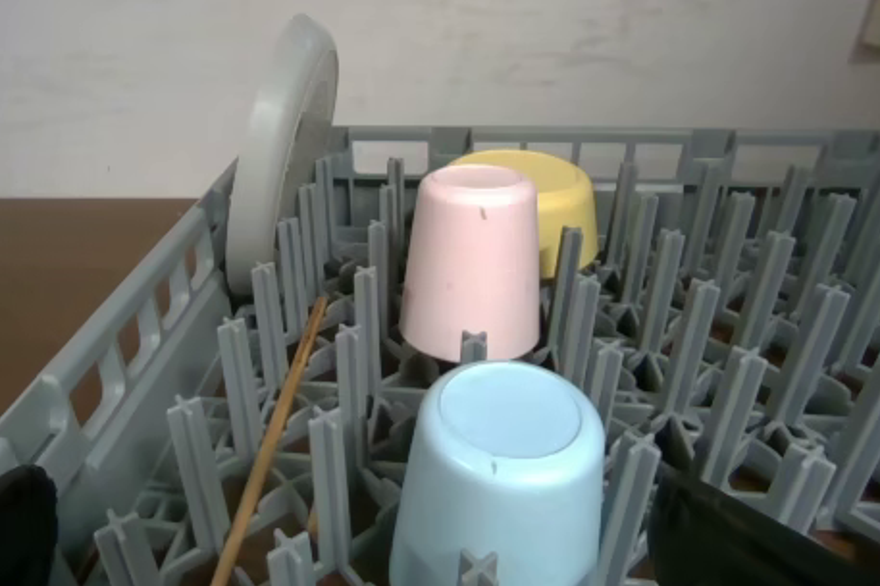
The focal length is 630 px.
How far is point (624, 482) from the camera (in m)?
0.211
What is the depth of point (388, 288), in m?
0.391
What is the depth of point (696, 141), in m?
0.467
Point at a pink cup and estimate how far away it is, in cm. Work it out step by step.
Pixel: (472, 265)
Edges: (407, 262), (536, 262)
Apparent size = 536 − 407 = 129 px
True size ≈ 6.3 cm
Distance = focal length × true size ÷ apparent size = 630 × 6.3 ÷ 129 = 30.8 cm
